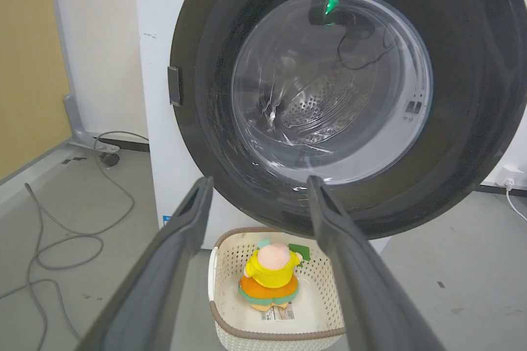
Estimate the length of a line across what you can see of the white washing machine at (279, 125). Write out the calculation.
True size ≈ 56.8 cm
Edge pixels: (148, 125), (517, 125)
Apparent size = 517 - 148 = 369 px
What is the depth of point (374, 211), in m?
0.42
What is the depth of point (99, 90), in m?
0.93
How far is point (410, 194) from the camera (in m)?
0.40
